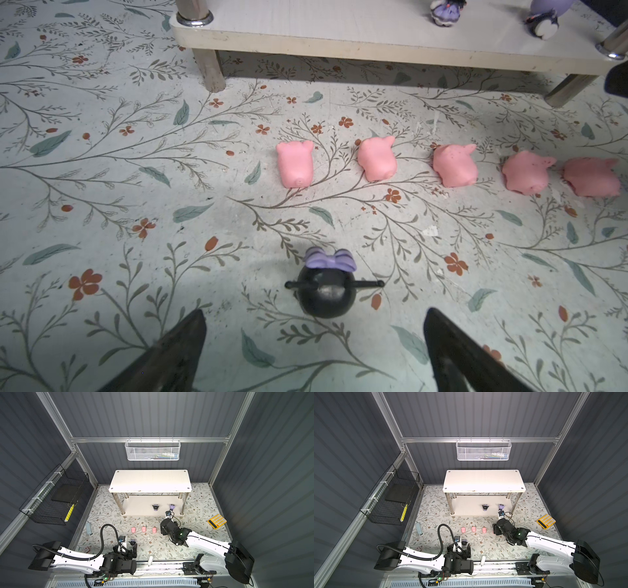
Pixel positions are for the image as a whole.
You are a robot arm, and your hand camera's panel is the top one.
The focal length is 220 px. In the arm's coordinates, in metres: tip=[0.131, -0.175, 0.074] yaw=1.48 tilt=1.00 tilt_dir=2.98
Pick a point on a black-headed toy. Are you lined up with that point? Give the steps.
Black-headed toy: at (326, 295)
Spot straight below the gripper: (301, 327)
Offset right in the image ≈ 0.011 m
Offset up in the image ≈ 0.014 m
Image right, in the arm's axes = (cos(yaw), sin(yaw)) = (cos(1.48), sin(1.48)) = (0.091, 0.996)
Image up, in the arm's axes = (-sin(yaw), cos(yaw)) = (-0.996, 0.091)
Move = offset right × image right + offset up × image up = 0.011 × (0.091, 0.996) + 0.014 × (-0.996, 0.091) = (-0.013, 0.012) m
Goal = tip + move = (0.131, -0.175) + (-0.013, 0.012) = (0.118, -0.163) m
Distance to move = √((-0.013)² + 0.012²) = 0.018 m
Lined up (within 0.02 m)? 0.018 < 0.02, so yes
